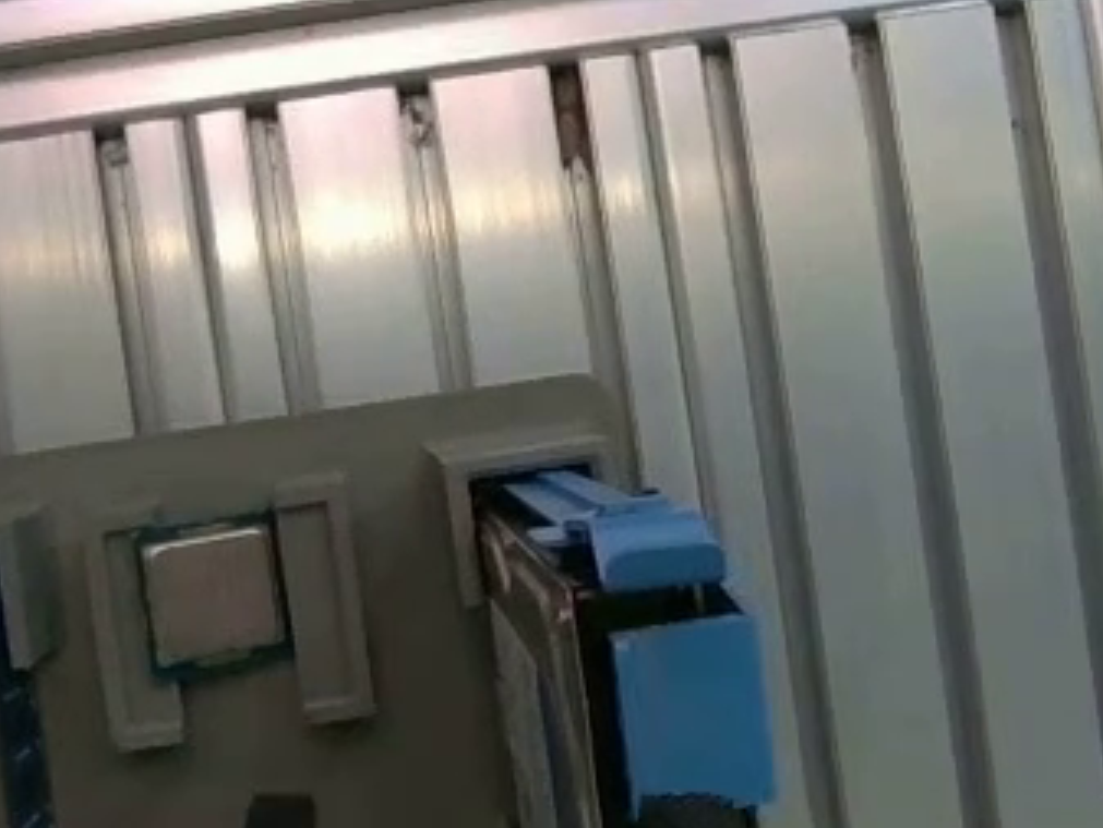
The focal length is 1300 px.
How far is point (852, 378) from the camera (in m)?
0.341
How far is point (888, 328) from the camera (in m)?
0.341
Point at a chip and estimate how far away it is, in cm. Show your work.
Pixel: (217, 594)
Opposite edges: (148, 606), (281, 584)
Size in pixels = √((281 − 148)² + (606 − 584)²) = 135 px
True size ≈ 3.2 cm
Depth = focal length × true size / size in pixels = 1300 × 3.2 / 135 = 30.8 cm
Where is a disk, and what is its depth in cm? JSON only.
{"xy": [669, 695], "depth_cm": 17.8}
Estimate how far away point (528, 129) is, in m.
0.341
